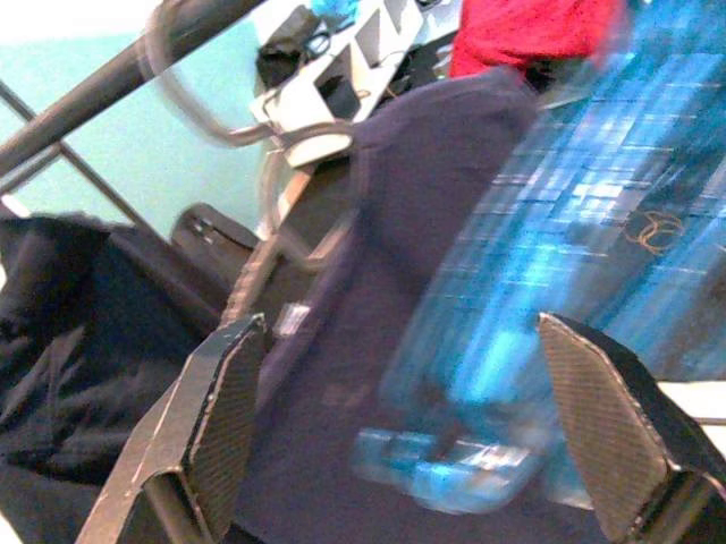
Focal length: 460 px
[request] What's the depth to the surface at (615, 357), in cm? Number only.
[reply] 8.7
[request] How far does the surface at (204, 449) lie from the point of view of this shot, in cm? Number only.
[reply] 7.5
[request] Taking depth into account, what's the distance between the surface at (204, 449) and the surface at (221, 364), in cm? Number only.
[reply] 1.7
